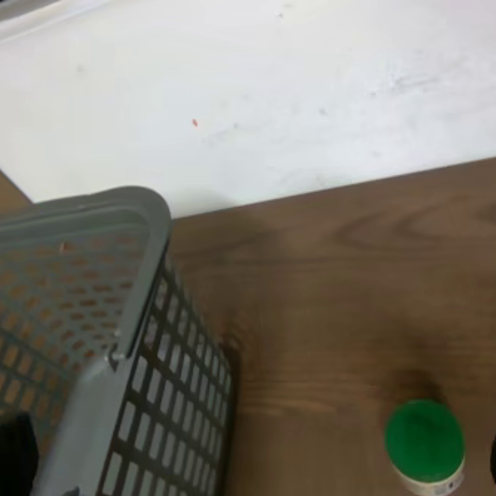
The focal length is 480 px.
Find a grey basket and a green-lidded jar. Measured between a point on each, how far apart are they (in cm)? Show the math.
Grey basket: at (40, 324), depth ≈ 57.9 cm
Green-lidded jar: at (423, 431), depth ≈ 41.6 cm
Gap across the image ≈ 41.3 cm
Depth gap = 57.9 - 41.6 = 16.3 cm
Total distance = √(gap across the image² + depth gap²) = √(41.3² + 16.3²) = 44.4 cm
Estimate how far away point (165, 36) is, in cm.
57.8
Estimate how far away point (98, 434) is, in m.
0.300
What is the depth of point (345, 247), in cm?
66.5
